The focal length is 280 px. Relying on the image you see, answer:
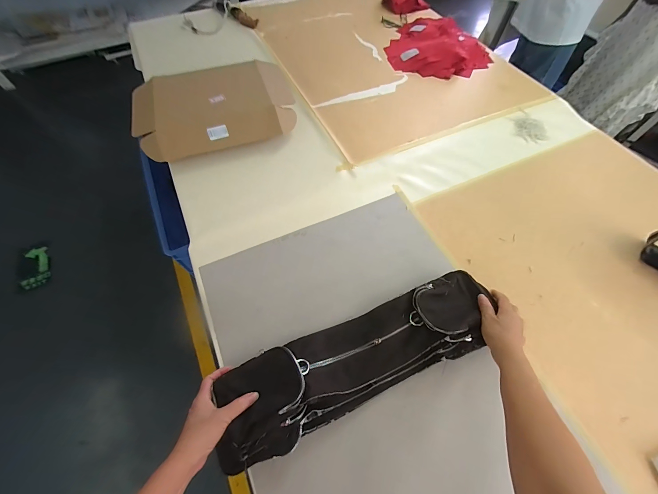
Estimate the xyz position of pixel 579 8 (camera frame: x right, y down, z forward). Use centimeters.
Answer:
(94.5, -90.0, 104.4)

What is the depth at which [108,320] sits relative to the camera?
1598 mm

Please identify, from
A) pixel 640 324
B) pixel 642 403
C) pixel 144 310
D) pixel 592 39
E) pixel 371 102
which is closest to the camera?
pixel 642 403

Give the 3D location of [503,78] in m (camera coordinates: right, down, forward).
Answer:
(0.593, -0.572, 0.941)

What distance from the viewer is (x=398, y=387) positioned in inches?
20.60

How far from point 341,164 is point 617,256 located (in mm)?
684

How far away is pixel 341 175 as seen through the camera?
74.4 cm

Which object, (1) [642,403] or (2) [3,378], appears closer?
(1) [642,403]

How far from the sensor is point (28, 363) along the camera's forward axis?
1.275 meters

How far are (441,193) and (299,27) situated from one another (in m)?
0.856

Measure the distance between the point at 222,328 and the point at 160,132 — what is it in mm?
506

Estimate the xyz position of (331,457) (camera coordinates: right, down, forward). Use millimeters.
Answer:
(4, 361, 476)

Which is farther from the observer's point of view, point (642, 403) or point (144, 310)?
point (144, 310)

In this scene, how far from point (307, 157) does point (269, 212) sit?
0.187 meters

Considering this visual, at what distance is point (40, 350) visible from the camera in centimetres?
132.0

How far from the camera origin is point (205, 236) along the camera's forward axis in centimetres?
63.6

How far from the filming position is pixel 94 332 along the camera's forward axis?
1539 millimetres

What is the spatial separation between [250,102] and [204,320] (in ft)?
1.852

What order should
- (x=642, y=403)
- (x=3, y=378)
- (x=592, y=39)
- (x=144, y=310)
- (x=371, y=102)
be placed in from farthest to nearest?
(x=144, y=310) > (x=592, y=39) > (x=3, y=378) > (x=371, y=102) > (x=642, y=403)

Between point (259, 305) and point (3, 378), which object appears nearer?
point (259, 305)

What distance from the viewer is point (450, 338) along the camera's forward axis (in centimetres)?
49.6

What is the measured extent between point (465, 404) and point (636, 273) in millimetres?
509

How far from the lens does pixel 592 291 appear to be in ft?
1.984
